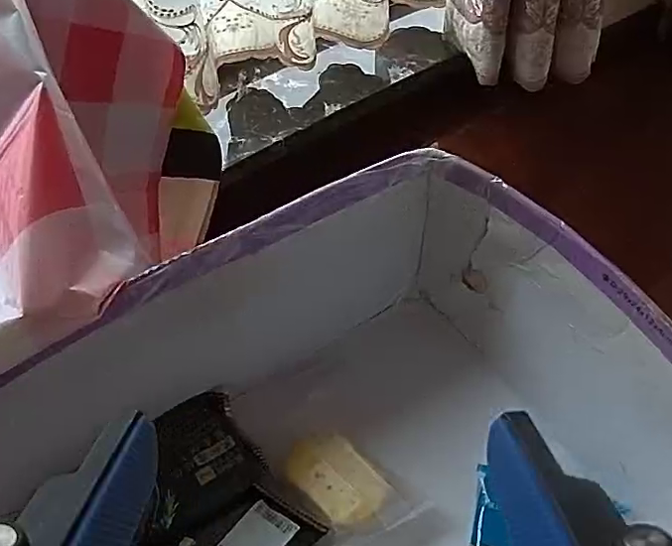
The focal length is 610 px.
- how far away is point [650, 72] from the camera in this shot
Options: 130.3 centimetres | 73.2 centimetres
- 130.3 centimetres
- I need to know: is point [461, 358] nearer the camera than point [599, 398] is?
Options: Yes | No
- No
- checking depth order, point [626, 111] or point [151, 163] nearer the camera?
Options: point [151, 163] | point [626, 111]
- point [151, 163]
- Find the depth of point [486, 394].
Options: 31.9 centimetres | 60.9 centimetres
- 31.9 centimetres
